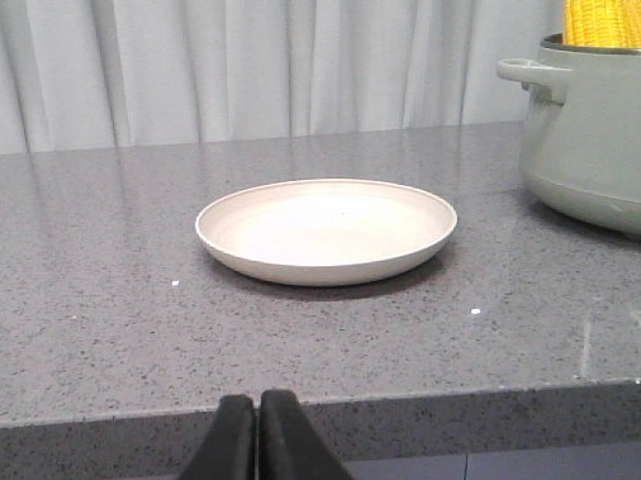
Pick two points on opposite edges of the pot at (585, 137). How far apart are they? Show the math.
Physical size ≈ 12.3 cm
Endpoints: (585, 47), (585, 221)
Size in the image = 221 − 47 = 174 px
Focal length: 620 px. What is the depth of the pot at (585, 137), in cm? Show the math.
Depth = focal length × physical size ÷ size in the image = 620 × 12.3 ÷ 174 = 43.8 cm
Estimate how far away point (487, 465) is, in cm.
34.0
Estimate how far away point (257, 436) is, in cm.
10.5
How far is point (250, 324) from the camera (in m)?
0.387
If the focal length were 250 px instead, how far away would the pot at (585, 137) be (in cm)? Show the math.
Depth = focal length × physical size ÷ size in the image = 250 × 12.3 ÷ 174 = 17.7 cm
